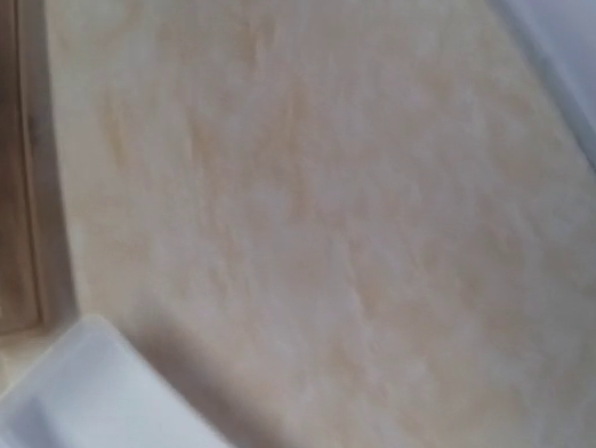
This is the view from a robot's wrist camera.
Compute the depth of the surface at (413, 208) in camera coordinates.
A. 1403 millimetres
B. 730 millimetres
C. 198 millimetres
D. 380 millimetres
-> D
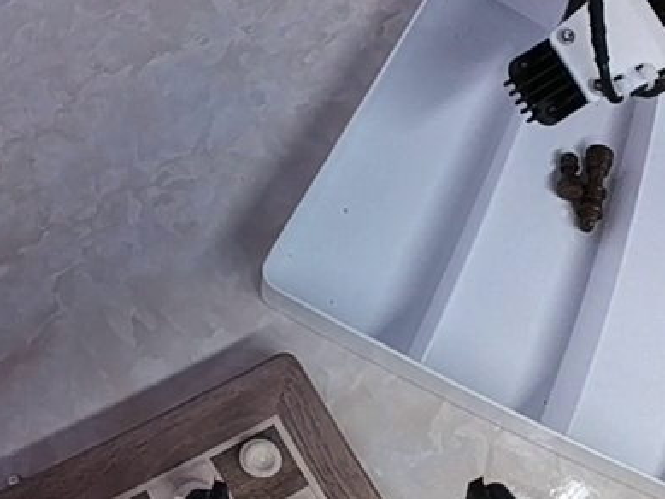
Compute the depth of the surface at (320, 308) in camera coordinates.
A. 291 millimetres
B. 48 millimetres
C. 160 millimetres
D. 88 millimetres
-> A
